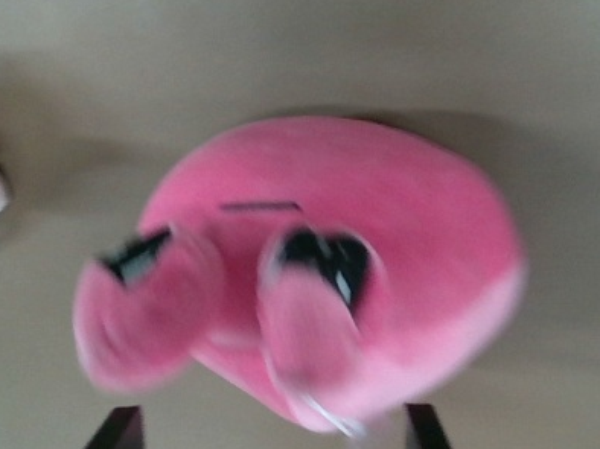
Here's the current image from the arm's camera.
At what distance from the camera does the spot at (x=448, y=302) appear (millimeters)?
about 216 mm

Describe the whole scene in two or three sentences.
A rounded, soft-looking pink plush toy with black patches lies on a plain beige-brown surface, and the picture is a bit blurry. Two dark gripper tips show at the bottom edge, and a small part of a pale object peeks in at the left edge.

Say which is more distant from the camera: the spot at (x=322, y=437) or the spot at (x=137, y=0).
the spot at (x=322, y=437)

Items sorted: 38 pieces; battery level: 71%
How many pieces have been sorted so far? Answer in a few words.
38 pieces

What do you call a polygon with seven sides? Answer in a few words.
A heptagon

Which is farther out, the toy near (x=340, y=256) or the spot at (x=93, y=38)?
the spot at (x=93, y=38)

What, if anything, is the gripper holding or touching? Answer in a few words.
Nothing that can be clearly seen

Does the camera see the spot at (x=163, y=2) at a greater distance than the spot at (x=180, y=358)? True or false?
true

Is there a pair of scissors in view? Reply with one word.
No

